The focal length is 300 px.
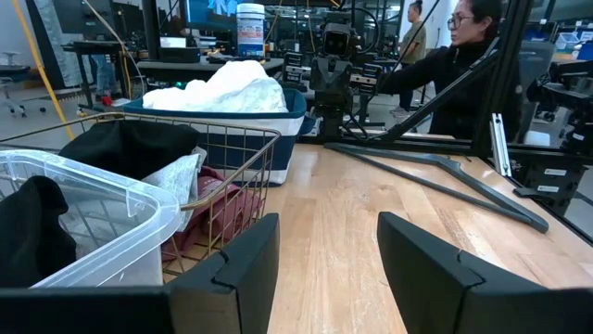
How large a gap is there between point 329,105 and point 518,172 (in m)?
0.488

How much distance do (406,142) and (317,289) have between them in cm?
53.1

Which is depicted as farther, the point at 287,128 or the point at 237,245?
the point at 287,128

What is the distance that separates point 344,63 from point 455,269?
20.37 inches

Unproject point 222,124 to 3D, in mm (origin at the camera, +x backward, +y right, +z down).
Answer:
(-432, -110, -65)

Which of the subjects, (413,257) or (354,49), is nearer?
(413,257)

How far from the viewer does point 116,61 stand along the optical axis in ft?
14.140

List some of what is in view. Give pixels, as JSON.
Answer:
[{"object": "person", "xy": [455, 64]}]

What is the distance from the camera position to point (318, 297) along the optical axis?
299 millimetres

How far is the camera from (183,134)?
14.96 inches

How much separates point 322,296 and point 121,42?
4.869 meters

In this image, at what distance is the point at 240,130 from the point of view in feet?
1.503

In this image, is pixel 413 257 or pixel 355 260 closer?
pixel 413 257

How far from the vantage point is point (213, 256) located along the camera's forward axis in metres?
0.071

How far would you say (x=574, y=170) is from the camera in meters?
0.695

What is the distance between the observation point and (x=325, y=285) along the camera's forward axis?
31.5cm

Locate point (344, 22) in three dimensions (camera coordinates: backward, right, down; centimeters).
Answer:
(-58.5, 8.8, -28.8)

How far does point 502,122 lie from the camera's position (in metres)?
0.669
